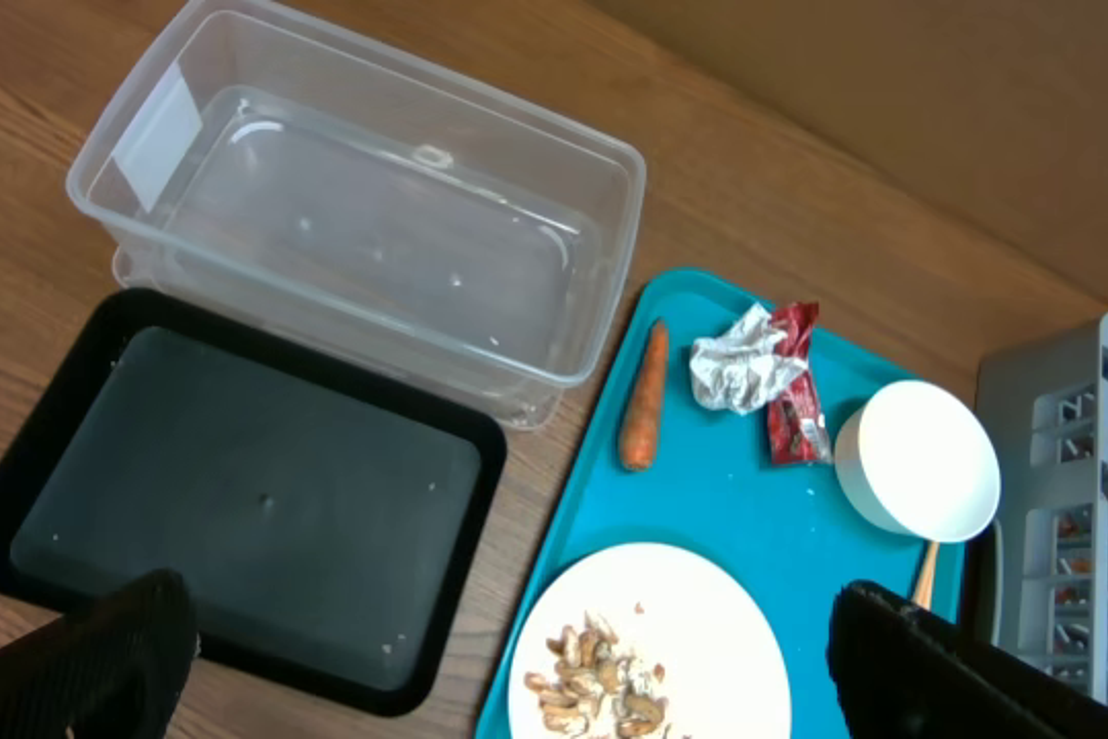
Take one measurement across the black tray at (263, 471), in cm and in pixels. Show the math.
Real size ≈ 27.6 cm
Edges: (23, 425), (469, 568)
Size in the image = √((469 - 23)² + (568 - 425)²) = 468 px
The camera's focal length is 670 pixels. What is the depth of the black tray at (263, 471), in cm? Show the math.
Depth = focal length × real size / size in the image = 670 × 27.6 / 468 = 39.5 cm
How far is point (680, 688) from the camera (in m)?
0.44
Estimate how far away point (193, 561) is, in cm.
40.2
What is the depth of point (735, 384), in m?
0.48
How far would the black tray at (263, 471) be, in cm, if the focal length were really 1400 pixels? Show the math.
Depth = focal length × real size / size in the image = 1400 × 27.6 / 468 = 82.6 cm
